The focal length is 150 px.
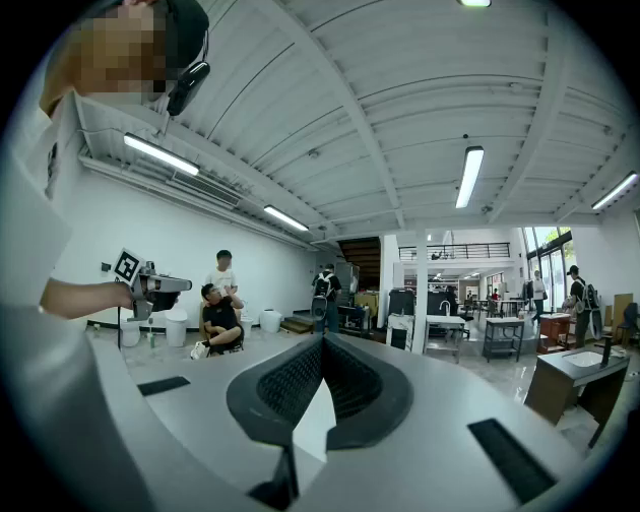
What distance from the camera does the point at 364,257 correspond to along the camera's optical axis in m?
4.58

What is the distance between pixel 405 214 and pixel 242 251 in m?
3.82

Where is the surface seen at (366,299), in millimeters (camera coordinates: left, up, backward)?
(-1048, -983, -3312)

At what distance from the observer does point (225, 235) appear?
3.19m

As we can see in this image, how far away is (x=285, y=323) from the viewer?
3.99m

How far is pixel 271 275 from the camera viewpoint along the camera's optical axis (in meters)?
4.17

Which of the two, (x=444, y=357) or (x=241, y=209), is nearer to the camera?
(x=444, y=357)

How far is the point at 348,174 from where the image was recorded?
2.06 meters

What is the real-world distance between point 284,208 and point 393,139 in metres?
2.49

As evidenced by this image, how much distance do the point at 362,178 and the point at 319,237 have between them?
8.299 feet

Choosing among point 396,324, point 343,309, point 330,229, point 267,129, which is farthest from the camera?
point 330,229

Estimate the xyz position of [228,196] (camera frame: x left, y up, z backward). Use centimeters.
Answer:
(168.1, 108.6, -247.3)

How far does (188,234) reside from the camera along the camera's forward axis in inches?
100.84

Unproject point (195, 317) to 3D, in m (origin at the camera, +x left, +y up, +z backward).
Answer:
(2.566, -1.249, -2.532)

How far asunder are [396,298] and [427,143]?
3.00 meters

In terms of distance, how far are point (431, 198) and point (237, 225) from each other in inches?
159.05

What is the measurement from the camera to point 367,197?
8.408 ft

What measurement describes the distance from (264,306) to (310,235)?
237.1 centimetres

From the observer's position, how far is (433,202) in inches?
89.66

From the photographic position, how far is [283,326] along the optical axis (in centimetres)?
388.2

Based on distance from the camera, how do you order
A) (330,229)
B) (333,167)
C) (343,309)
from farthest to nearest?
1. (330,229)
2. (343,309)
3. (333,167)

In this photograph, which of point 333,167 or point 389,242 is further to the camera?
point 389,242

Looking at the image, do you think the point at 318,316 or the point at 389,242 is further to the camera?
the point at 389,242
